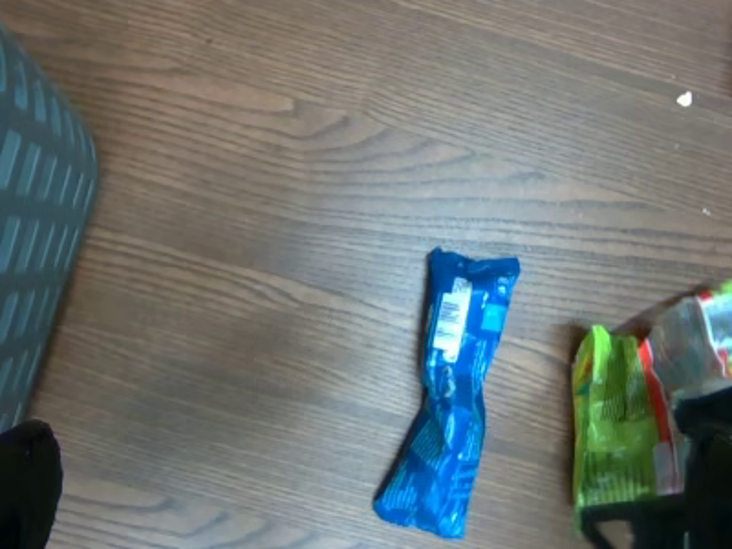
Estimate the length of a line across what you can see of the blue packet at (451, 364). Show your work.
Real size ≈ 17.9 cm
Endpoints: (417, 526), (474, 261)
Size in the image = √((474 - 417)² + (526 - 261)²) = 271 px
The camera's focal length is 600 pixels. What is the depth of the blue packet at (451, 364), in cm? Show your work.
Distance = focal length · real size / size in the image = 600 · 17.9 / 271 = 39.6 cm
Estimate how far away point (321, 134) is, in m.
0.417
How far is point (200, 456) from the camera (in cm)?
40.0
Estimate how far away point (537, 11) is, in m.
0.434
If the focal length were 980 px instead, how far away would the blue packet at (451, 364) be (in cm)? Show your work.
Distance = focal length · real size / size in the image = 980 · 17.9 / 271 = 64.7 cm
